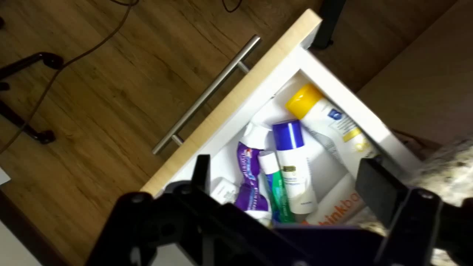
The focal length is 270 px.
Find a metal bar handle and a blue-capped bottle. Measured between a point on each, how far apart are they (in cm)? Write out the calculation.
Metal bar handle: at (208, 94), depth ≈ 33.3 cm
Blue-capped bottle: at (293, 173), depth ≈ 35.0 cm
Gap across the image ≈ 14.8 cm
Depth gap = 35.0 − 33.3 = 1.7 cm
Straight-line distance = √(gap across the image² + depth gap²) = √(14.8² + 1.7²) = 14.9 cm
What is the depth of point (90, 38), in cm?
124.1
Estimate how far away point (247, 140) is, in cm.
35.5
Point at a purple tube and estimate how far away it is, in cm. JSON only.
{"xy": [251, 177], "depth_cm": 37.2}
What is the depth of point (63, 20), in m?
1.256
